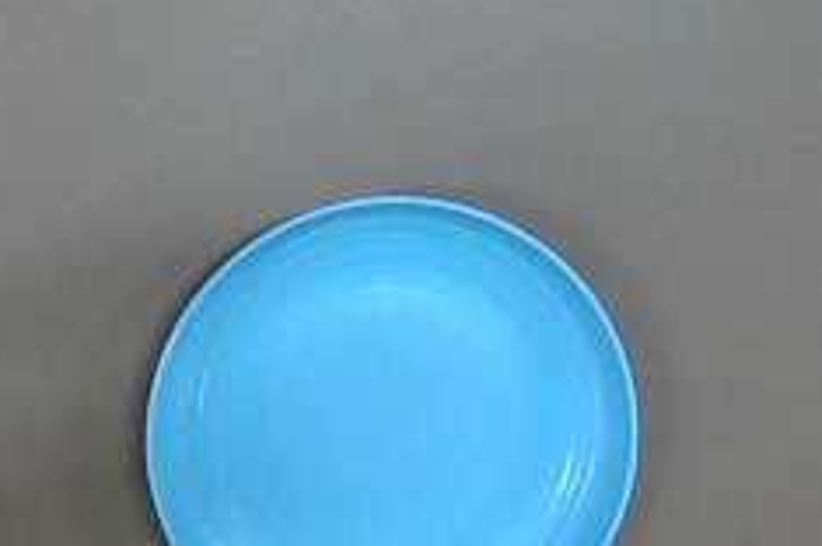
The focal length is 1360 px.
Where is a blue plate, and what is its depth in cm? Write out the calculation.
Position in the image: (393, 411)
Endpoints: (148, 435), (634, 435)
Apparent size = 634 - 148 = 486 px
Real size: about 19.5 cm
Distance from the camera = focal length * real size / apparent size = 1360 * 19.5 / 486 = 54.6 cm
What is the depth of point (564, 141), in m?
0.553
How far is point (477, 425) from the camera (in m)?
0.560
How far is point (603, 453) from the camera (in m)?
0.551
